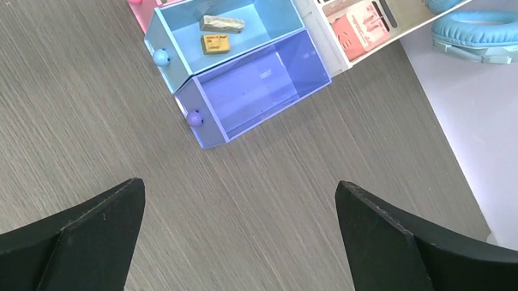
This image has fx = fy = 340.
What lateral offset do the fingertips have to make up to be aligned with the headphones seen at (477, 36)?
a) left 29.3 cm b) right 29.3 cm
b)
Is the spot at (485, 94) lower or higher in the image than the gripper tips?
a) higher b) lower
a)
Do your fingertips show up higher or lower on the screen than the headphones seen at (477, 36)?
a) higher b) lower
b)
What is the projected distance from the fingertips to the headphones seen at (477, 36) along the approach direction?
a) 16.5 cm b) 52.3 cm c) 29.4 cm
c)
